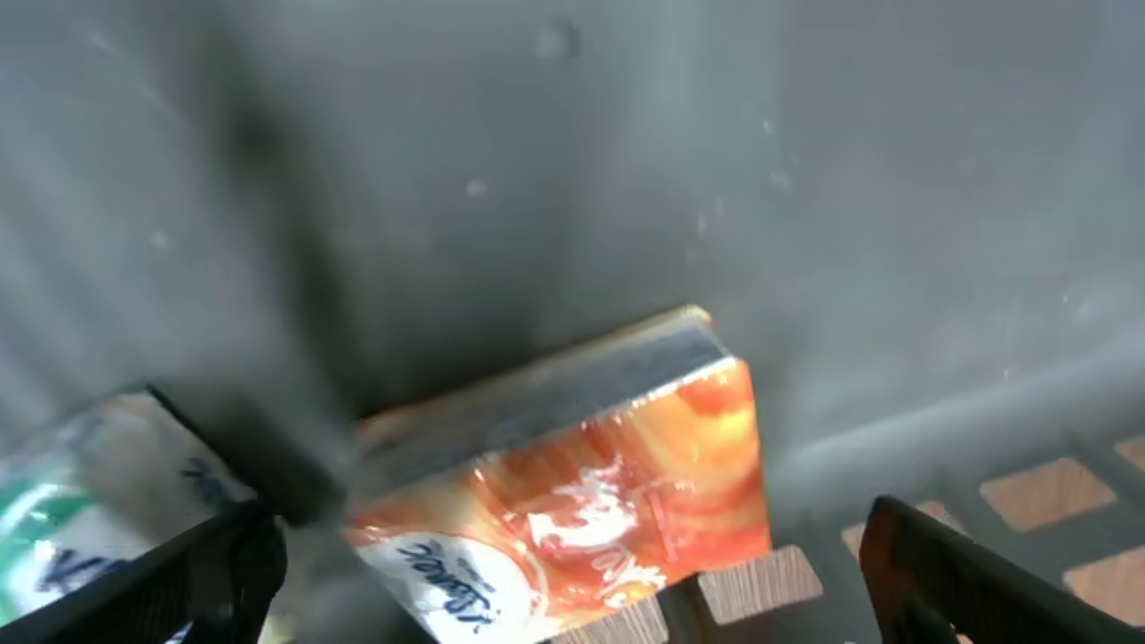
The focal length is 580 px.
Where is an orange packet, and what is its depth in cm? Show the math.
Pixel: (602, 474)
Endpoints: (365, 562), (756, 421)
Span in pixels = sqrt((756 - 365)^2 + (562 - 421)^2) = 416 px
Physical span ≈ 7.4 cm
Depth = focal length * physical span / span in pixels = 580 * 7.4 / 416 = 10.3 cm
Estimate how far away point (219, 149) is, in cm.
8.9
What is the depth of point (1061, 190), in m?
0.121
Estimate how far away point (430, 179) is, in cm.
9.7
